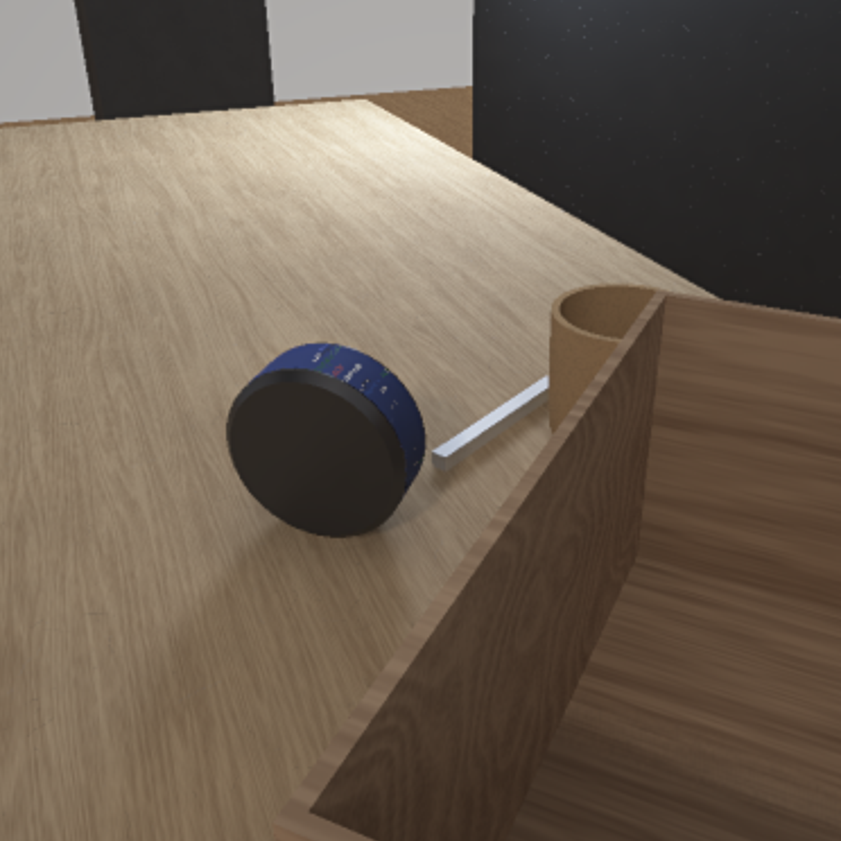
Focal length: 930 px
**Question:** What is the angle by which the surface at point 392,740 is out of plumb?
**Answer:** 0°

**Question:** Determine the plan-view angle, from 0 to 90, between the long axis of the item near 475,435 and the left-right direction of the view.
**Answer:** 50°

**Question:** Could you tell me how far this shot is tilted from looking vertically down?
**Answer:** 60°

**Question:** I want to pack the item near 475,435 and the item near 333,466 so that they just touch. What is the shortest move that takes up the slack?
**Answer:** 3.9 centimetres

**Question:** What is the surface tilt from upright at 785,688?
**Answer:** 90°

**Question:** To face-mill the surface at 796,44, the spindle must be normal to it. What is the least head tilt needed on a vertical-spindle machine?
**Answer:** 90°

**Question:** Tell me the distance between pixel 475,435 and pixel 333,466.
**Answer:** 10.8 centimetres

